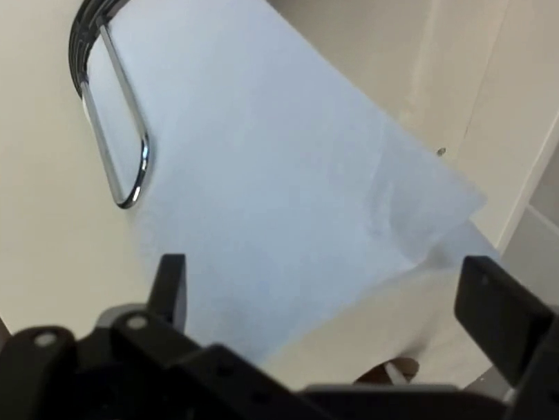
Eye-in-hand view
> Can you see whether the spot at pixel <289, 147> or the spot at pixel <224, 30> is farther from the camera?
The spot at pixel <224, 30> sits farther back.
> Depth of the spot at pixel <363, 40> from the viewer? Measure in centimeters.
I'd estimate 51 cm.
> Give the 3D distance separating the spot at pixel <289, 147> and the spot at pixel <363, 40>. Measure in centimeters.
Around 35 cm, point to point.
> The spot at pixel <453, 115> and the spot at pixel <7, 159>: which one is nearer to the camera?
the spot at pixel <7, 159>
> What's the distance from my viewpoint to the spot at pixel <530, 199>? Measure in centimeters.
About 67 cm from the camera.
> depth from camera for the spot at pixel <516, 186>
Measure in centimeters.
Its depth is about 67 cm.
